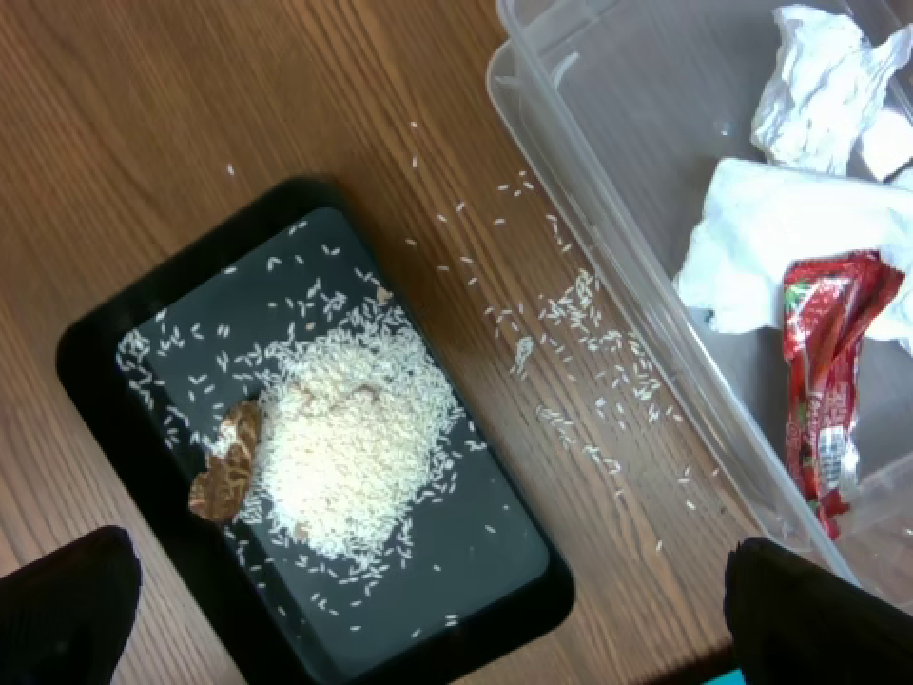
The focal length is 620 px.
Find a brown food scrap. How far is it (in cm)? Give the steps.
Pixel: (219, 486)
Edges: (206, 519), (258, 407)
Size in the image = √((258 − 206)² + (519 − 407)²) = 123 px
Actual size ≈ 6.8 cm
Depth = focal length × actual size ÷ size in the image = 620 × 6.8 ÷ 123 = 34.3 cm
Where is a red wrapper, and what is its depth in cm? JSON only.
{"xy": [841, 288], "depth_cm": 29.5}
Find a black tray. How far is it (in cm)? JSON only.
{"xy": [499, 583], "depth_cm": 36.0}
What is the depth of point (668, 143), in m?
0.334
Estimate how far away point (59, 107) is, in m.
0.365
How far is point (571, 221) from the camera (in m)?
0.341
